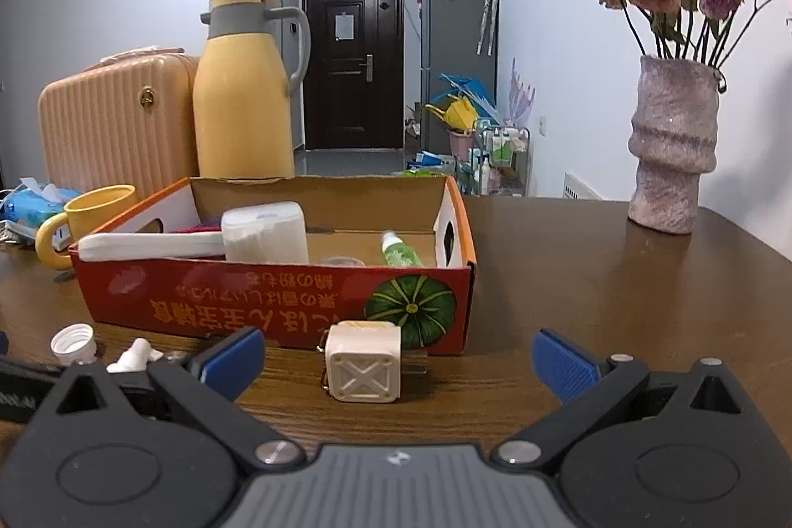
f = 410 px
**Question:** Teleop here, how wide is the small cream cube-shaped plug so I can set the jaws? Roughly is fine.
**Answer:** approximately 42 mm

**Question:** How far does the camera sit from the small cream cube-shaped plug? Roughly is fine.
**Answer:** approximately 222 mm

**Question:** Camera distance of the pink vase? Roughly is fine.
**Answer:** approximately 431 mm

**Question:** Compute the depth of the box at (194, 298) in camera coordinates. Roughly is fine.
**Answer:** approximately 267 mm

